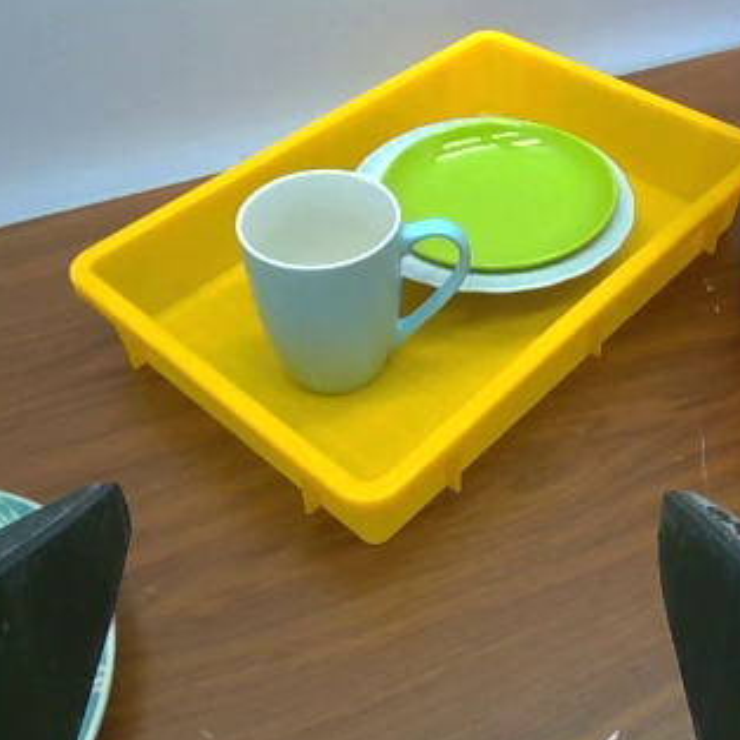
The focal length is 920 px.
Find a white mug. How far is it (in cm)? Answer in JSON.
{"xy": [321, 234], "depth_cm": 48.9}
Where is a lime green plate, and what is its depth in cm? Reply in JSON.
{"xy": [531, 189], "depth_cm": 58.4}
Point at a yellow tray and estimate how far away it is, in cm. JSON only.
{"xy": [201, 305], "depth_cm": 57.0}
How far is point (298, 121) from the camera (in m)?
0.709
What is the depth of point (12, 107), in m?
0.614
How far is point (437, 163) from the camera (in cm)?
60.4
